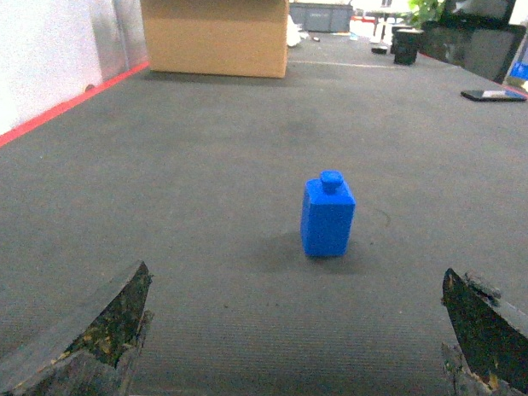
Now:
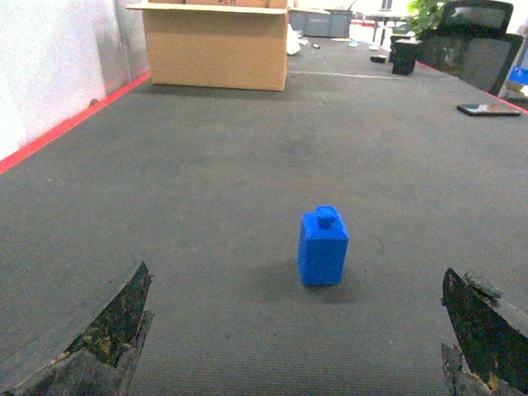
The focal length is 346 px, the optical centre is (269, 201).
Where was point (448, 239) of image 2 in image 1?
[457, 213]
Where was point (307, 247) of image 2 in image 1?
[310, 215]
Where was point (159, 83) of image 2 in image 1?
[157, 70]
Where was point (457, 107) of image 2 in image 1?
[461, 93]
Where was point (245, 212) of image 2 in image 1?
[244, 187]
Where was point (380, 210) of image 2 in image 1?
[386, 186]
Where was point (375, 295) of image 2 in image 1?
[383, 266]
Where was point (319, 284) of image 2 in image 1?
[323, 255]
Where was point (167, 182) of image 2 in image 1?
[164, 159]
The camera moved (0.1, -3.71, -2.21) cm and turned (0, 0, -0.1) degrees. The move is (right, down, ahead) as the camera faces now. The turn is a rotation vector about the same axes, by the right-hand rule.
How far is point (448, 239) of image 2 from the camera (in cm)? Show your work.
Same point in image 1: (457, 213)
Lens distortion: small
Corrected for the turn = (457, 213) rotated by (0, 0, 0.1) degrees = (457, 213)
Parallax in y = 213 - 239 = -26 px
Pixels from centre = 213 - 201 = 12 px
Depth = (focal length * move down - pixels from centre * move ahead) / parallax = (346 * (-3.71) - 12 * (-2.21)) / (-26) = (-1283.66 - (-26.52)) / (-26) = -1257.14 / (-26) = 48.4 cm
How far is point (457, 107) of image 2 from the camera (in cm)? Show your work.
Same point in image 1: (461, 93)
Lens distortion: small
Corrected for the turn = (461, 93) rotated by (0, 0, 0.1) degrees = (461, 93)
Parallax in y = 93 - 107 = -14 px
Pixels from centre = 93 - 201 = -108 px
Depth = (focal length * move down - pixels from centre * move ahead) / parallax = (346 * (-3.71) - (-108) * (-2.21)) / (-14) = (-1283.66 - 238.68) / (-14) = -1522.34 / (-14) = 108.7 cm
